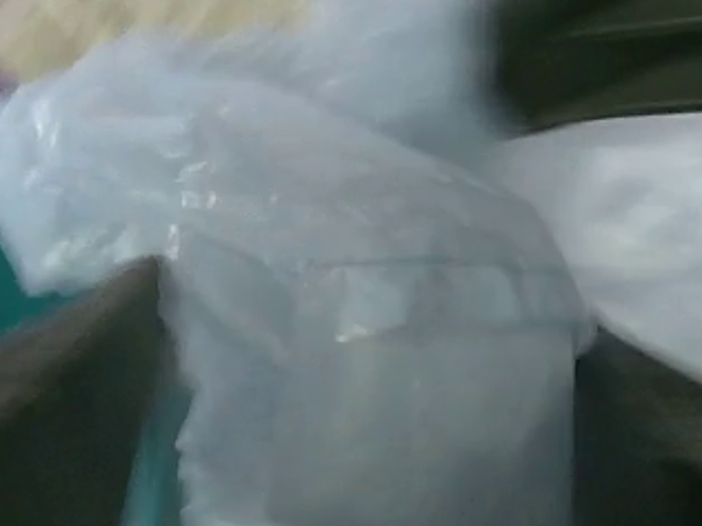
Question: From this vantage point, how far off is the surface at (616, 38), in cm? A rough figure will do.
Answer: 13 centimeters.

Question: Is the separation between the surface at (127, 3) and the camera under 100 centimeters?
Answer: yes

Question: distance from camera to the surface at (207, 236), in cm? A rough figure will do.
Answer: About 14 centimeters from the camera.

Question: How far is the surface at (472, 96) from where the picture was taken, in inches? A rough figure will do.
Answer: Approximately 6 inches.

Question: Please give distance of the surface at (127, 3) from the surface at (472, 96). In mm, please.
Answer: Roughly 541 millimeters.

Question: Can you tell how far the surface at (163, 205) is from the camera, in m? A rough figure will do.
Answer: 0.15 meters.

